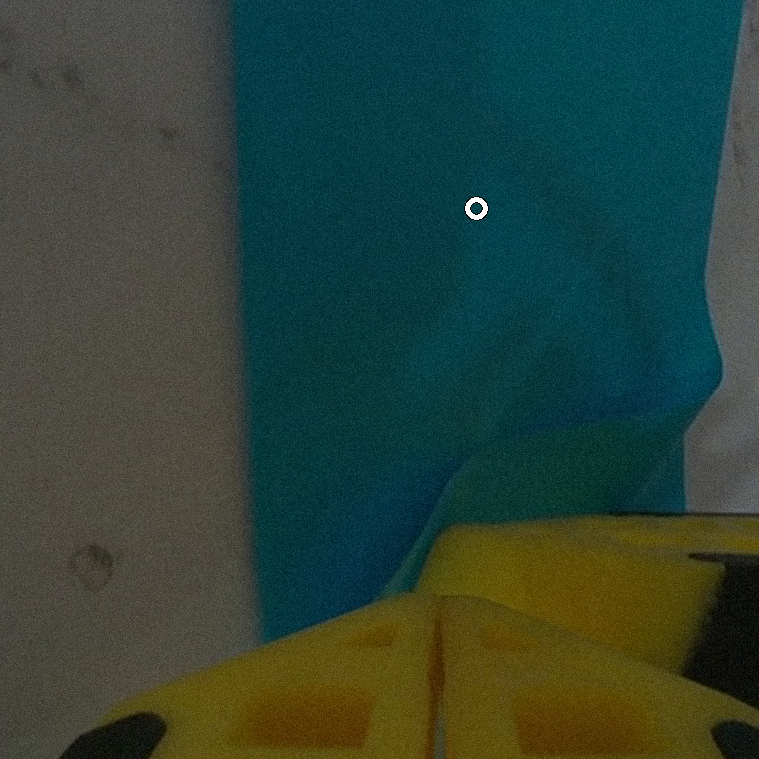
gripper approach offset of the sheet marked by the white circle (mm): 32
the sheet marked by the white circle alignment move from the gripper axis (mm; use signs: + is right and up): (4, 42)
